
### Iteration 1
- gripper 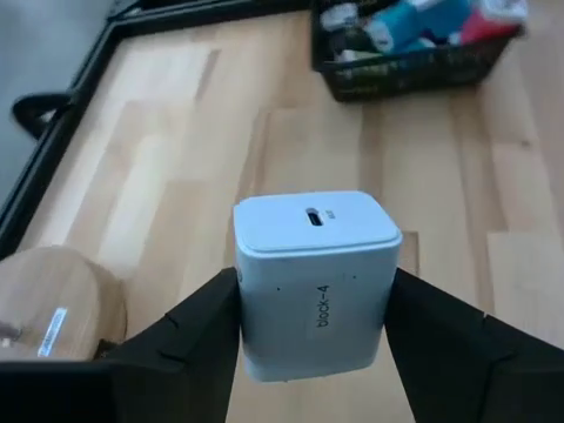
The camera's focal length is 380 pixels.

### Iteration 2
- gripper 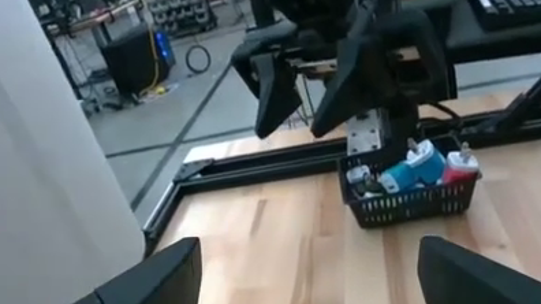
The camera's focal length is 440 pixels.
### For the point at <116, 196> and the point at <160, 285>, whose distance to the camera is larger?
the point at <116, 196>

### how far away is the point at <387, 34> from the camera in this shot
0.322 metres

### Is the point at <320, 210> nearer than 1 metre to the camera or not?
yes

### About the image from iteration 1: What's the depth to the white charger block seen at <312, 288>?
0.086 metres

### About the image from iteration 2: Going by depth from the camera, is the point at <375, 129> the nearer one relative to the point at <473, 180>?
no

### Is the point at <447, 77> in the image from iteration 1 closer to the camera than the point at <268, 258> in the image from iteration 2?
yes

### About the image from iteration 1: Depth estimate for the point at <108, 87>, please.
0.448 metres

